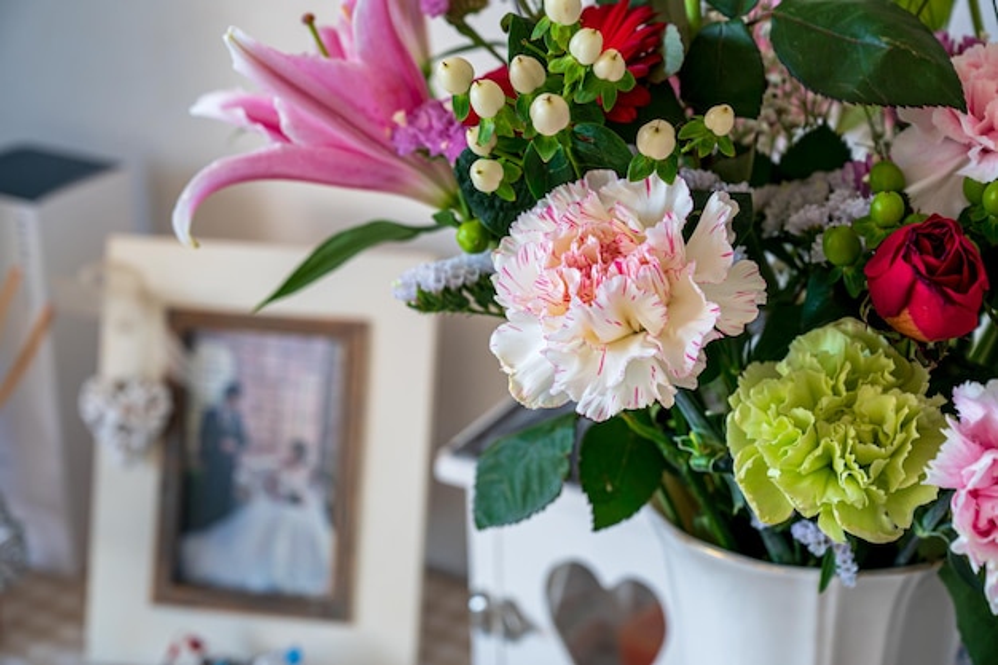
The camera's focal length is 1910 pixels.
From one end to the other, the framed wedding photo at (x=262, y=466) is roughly 14.2 cm.
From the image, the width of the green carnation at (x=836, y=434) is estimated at 6.1 cm.
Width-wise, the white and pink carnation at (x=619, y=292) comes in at 7.4 cm.
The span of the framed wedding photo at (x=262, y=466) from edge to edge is 9.2 cm.
